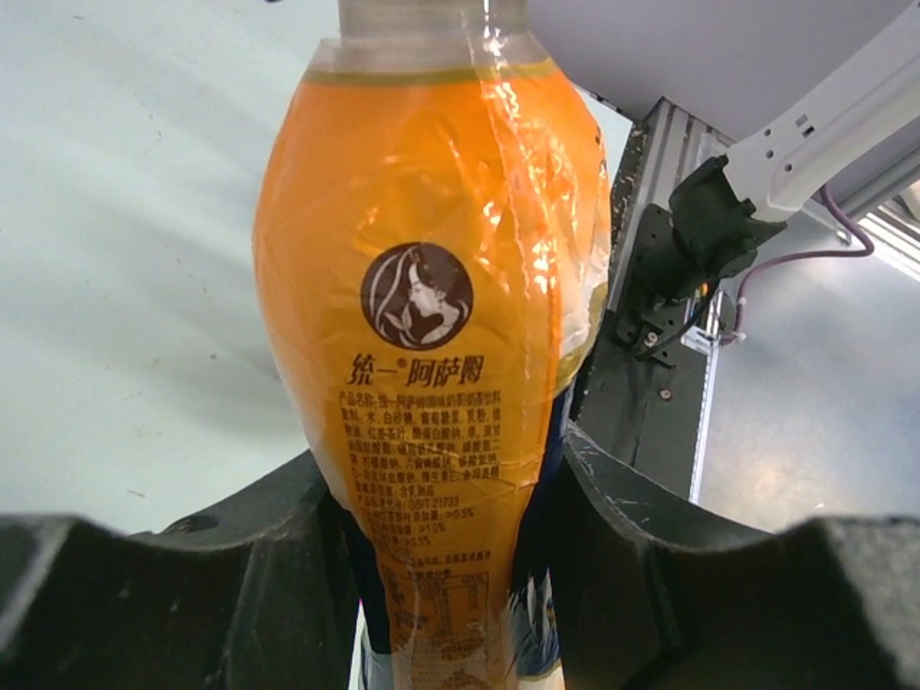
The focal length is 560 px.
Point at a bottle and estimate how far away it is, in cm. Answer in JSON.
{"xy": [433, 243], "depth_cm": 7.2}
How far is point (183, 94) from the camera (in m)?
0.50
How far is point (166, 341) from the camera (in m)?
0.40
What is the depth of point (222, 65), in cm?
53.1
